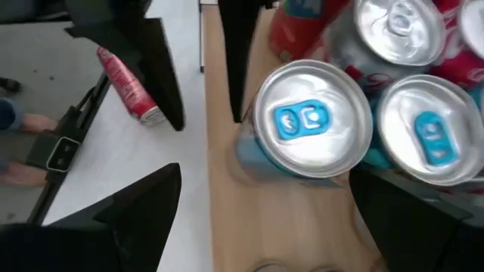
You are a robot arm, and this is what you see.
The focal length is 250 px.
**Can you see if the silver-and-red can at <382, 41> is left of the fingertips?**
no

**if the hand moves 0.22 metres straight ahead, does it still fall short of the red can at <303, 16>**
no

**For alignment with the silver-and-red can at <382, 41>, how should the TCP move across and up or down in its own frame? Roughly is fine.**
7 centimetres right, 6 centimetres up

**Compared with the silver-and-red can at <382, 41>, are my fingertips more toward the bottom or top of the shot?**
bottom

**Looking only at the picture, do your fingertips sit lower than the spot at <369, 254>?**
no

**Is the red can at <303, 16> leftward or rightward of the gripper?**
right

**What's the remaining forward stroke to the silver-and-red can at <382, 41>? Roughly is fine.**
5 centimetres

